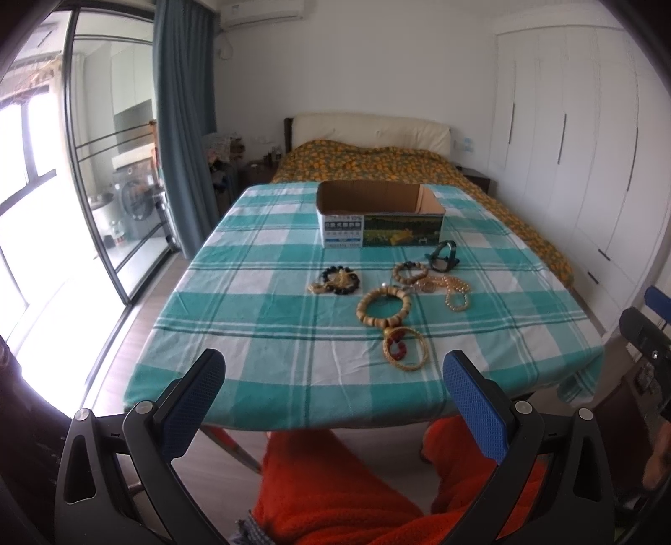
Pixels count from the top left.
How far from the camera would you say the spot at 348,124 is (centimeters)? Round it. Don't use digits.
Two hundred nineteen centimetres

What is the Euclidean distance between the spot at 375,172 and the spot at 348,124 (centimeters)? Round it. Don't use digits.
Sixty-six centimetres

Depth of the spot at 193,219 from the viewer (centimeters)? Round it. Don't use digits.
One hundred seventy-five centimetres

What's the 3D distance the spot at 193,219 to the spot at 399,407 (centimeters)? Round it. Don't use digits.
One hundred ninety-six centimetres

